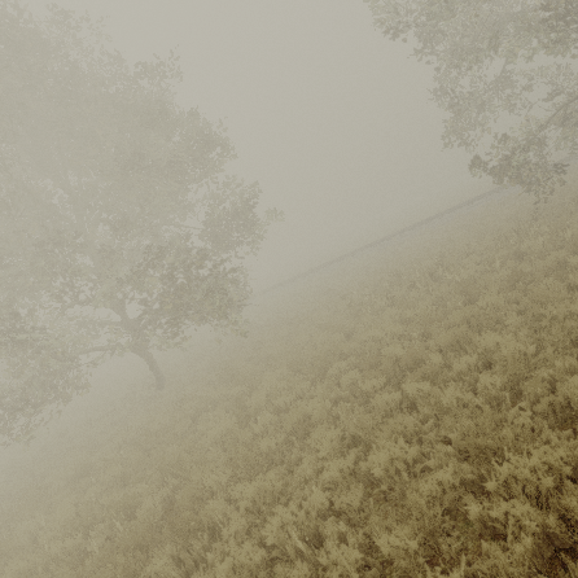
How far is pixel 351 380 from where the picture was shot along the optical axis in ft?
31.9

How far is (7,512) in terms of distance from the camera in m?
12.7

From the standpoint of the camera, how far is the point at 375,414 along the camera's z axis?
25.6 ft

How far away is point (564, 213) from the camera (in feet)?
44.7

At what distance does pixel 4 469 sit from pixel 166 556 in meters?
15.4

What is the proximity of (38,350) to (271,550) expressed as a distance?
504 inches

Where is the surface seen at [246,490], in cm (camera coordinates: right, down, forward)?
(-60, 309, 696)

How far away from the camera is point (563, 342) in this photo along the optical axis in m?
6.81

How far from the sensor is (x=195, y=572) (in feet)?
20.8

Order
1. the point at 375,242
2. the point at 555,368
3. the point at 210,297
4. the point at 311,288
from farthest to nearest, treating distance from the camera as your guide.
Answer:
the point at 375,242, the point at 311,288, the point at 210,297, the point at 555,368

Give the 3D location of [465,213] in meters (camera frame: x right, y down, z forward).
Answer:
(12.28, -5.25, 27.09)

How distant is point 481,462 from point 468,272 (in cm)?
848

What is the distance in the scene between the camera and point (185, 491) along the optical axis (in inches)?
314

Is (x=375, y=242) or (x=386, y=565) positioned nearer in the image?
(x=386, y=565)

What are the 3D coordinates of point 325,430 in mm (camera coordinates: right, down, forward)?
(736, 2595, 8016)

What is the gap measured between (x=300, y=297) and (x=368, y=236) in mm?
25068

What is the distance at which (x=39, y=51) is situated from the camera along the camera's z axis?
15266 millimetres

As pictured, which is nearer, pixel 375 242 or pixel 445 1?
pixel 445 1

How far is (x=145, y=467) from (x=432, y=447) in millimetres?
7513

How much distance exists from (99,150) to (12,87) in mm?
4309

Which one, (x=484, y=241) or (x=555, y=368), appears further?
(x=484, y=241)

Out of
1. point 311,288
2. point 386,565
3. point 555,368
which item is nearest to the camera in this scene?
point 386,565

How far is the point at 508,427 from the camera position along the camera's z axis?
541 centimetres
